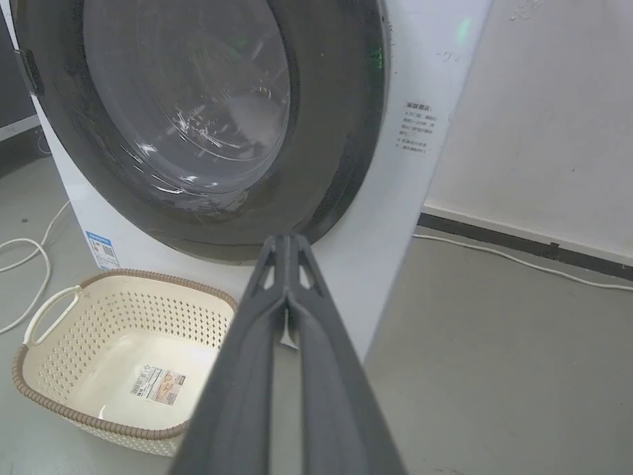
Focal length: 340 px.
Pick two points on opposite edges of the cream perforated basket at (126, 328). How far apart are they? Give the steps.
Actual span ≈ 25.4 cm
Opposite edges: (85, 429), (150, 273)
Apparent span = √((150 - 85)² + (429 - 273)²) = 169 px
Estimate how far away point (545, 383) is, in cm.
60.0
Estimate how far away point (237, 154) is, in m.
0.454
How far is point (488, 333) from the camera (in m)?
0.687
